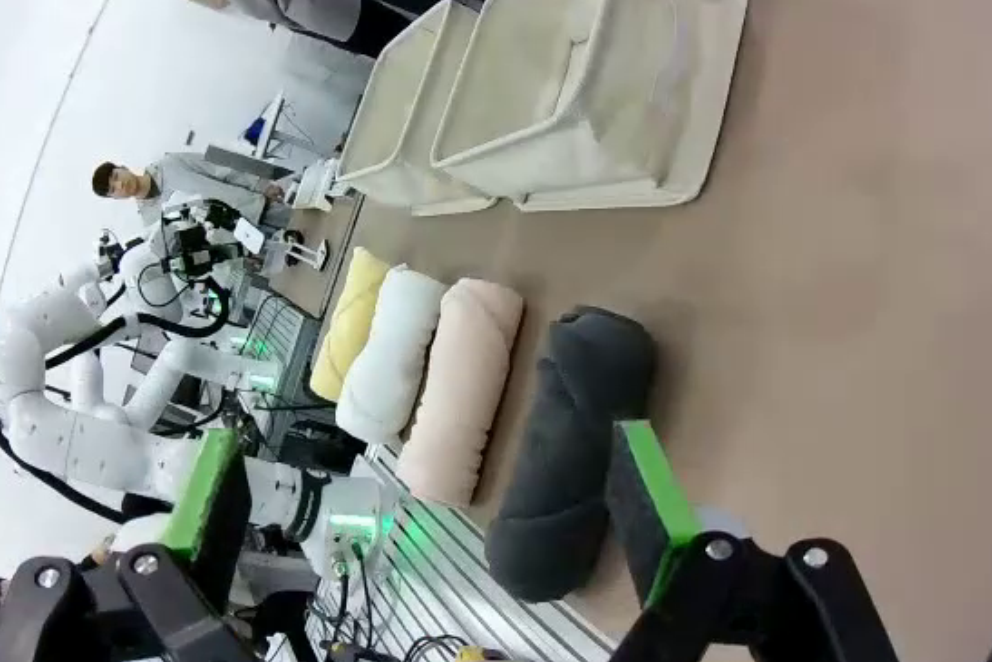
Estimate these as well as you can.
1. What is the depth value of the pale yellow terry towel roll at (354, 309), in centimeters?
About 94.1 cm from the camera.
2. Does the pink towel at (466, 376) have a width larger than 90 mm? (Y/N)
N.
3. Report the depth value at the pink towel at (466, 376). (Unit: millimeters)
I'd say 597 mm.
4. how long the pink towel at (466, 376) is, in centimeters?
I make the pink towel at (466, 376) about 21.1 cm.
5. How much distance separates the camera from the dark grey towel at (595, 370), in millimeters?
Depth: 422 mm.
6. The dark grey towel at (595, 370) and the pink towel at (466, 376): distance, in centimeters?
approx 19.5 cm
